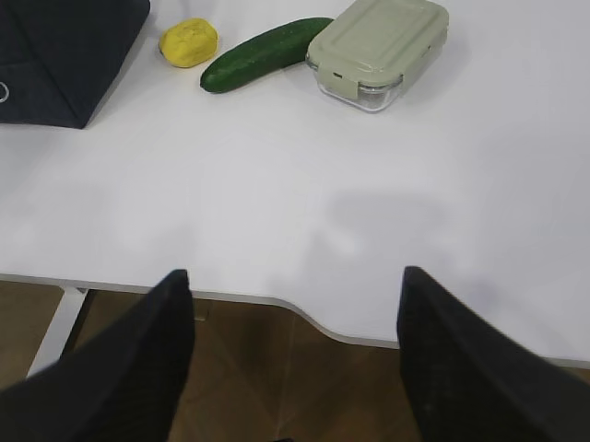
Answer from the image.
where's the cucumber relative to the fingertips? xyz in metres, axes x right, y down, z forward (-0.018, -0.195, 0.372)
